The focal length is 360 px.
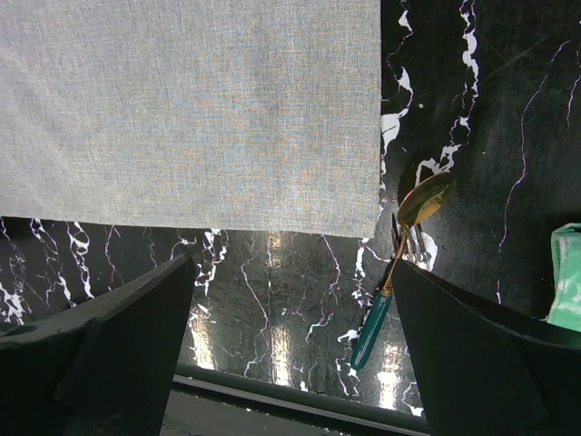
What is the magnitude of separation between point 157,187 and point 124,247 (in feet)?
0.265

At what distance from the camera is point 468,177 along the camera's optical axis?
0.234 metres

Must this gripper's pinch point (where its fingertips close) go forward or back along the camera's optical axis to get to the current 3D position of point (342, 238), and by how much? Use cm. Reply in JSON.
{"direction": "forward", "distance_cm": 12.7}

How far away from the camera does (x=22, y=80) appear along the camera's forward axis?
306 mm

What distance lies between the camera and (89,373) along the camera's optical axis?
76mm

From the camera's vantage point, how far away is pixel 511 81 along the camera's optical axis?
0.684 feet

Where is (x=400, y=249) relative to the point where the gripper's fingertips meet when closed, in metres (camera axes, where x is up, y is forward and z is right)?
(0.000, 0.105, 0.078)

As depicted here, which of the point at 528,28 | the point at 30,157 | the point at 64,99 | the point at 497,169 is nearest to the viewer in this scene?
the point at 528,28

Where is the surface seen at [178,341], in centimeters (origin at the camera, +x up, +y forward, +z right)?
(-4.5, 13.3, -4.4)

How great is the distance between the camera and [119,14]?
0.854ft

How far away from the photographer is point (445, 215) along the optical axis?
9.77 inches

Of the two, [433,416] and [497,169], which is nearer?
[433,416]

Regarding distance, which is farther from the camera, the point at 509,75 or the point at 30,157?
the point at 30,157

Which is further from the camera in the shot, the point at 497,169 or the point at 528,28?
the point at 497,169

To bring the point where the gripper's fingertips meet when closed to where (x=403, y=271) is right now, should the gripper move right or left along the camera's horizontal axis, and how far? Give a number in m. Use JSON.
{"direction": "right", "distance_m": 0.044}

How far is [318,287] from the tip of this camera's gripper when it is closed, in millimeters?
155

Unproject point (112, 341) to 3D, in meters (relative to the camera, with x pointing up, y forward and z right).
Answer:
(-0.029, 0.086, -0.044)

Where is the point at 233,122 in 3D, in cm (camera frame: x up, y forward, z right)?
(7.5, 26.6, -4.5)

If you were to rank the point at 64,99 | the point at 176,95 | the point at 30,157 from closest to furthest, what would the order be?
1. the point at 176,95
2. the point at 64,99
3. the point at 30,157

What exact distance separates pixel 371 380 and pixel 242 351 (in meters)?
0.126

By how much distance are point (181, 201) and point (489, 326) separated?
270 millimetres

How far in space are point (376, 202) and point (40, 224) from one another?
0.341 meters

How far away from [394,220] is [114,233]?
260mm

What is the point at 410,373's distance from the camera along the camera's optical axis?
0.305m

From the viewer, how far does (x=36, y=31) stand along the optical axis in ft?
0.934

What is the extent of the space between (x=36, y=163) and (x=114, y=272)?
0.419 feet

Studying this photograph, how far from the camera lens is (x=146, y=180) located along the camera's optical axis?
0.307 meters
